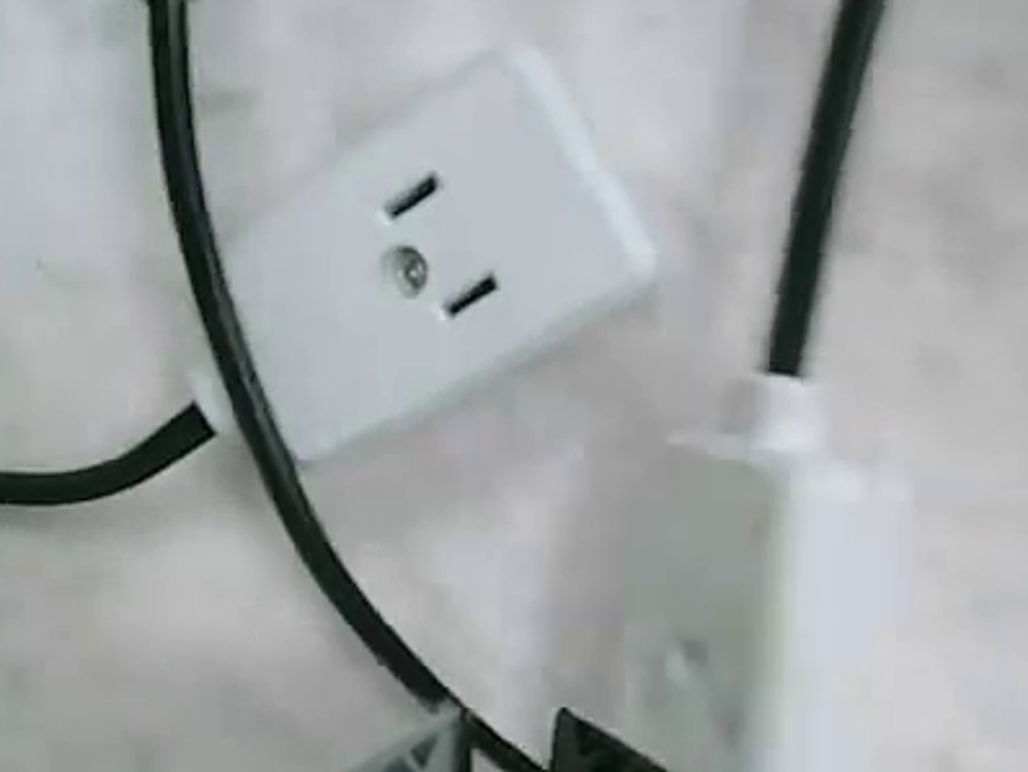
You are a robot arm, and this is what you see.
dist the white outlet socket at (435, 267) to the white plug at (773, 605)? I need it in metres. About 0.053 m.
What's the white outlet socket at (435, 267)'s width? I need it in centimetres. About 2.5 cm.
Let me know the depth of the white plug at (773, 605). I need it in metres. About 0.132 m.
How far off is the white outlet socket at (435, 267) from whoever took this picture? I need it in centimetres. About 11.4 cm.
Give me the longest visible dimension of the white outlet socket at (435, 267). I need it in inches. About 1.6 in.
